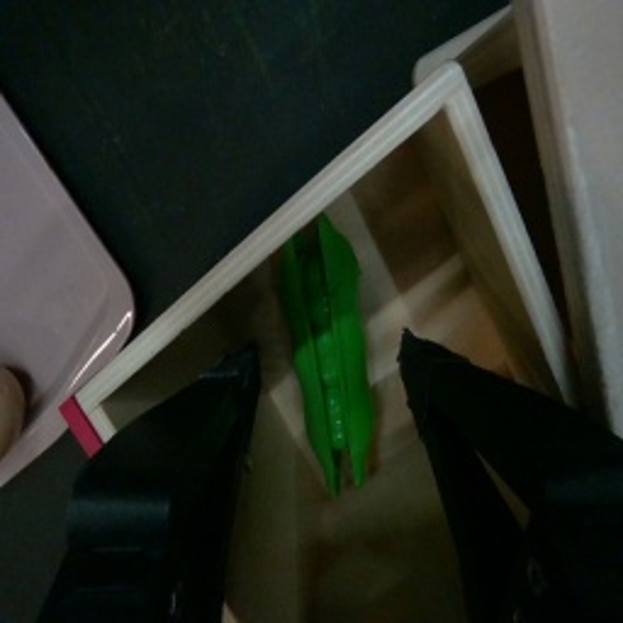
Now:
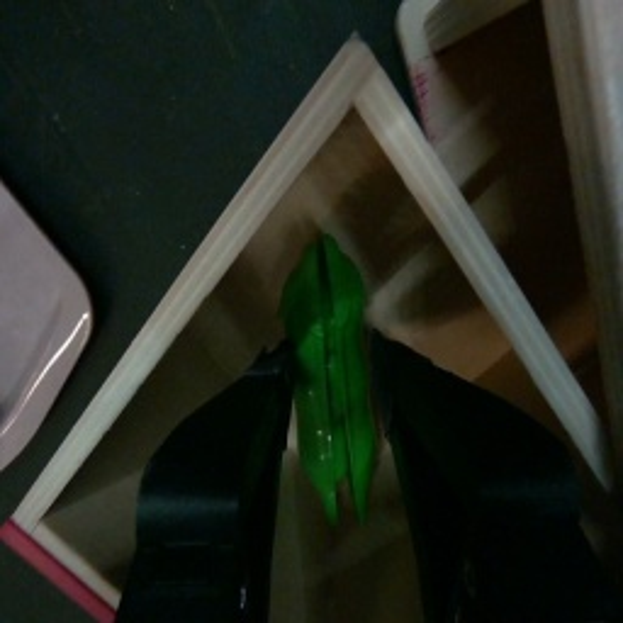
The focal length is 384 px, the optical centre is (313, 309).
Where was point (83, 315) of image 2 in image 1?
[127, 313]
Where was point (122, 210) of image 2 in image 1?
[168, 222]
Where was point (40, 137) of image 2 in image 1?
[102, 155]
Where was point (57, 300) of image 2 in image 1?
[104, 298]
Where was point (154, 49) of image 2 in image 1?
[205, 87]
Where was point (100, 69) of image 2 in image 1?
[158, 101]
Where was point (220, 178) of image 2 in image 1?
[255, 199]
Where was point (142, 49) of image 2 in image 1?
[194, 86]
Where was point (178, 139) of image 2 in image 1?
[221, 163]
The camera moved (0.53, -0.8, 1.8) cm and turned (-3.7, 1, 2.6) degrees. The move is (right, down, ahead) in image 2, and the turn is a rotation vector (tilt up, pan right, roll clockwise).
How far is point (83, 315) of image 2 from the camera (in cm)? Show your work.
In image 1: (127, 313)
Lens distortion: small
With the camera's turn undone = (127, 313) rotated by (3.7, -1, -2.6) degrees = (118, 297)
Parallax in x = 118 - 83 = 35 px
Pixels from centre = 118 - 313 = -195 px
Depth = (focal length * move right - pixels from centre * move ahead) / parallax = (384 * 0.53 - (-195) * 1.8) / 35 = (203.52 - (-351)) / 35 = 554.52 / 35 = 15.8 cm
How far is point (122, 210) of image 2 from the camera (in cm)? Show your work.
In image 1: (168, 222)
Lens distortion: small, but non-square pixels can throw off triangulation
Estimated depth ≈ 14.9 cm
